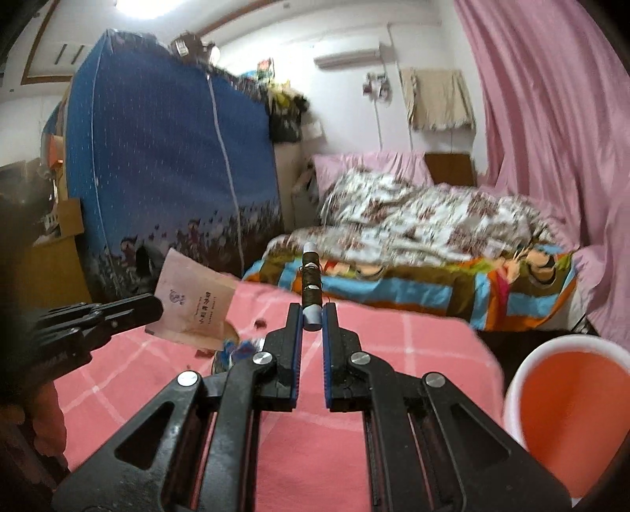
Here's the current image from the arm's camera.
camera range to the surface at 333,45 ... 2.06m
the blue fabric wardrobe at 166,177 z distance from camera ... 0.93m
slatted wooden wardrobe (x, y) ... no slatted wooden wardrobe in this image
